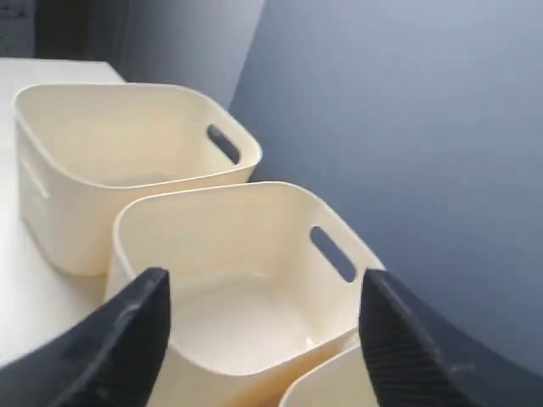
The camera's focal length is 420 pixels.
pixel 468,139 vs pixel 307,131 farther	pixel 307,131
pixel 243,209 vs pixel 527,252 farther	pixel 527,252
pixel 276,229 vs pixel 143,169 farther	pixel 143,169
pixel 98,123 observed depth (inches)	20
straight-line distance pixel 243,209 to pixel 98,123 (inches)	8
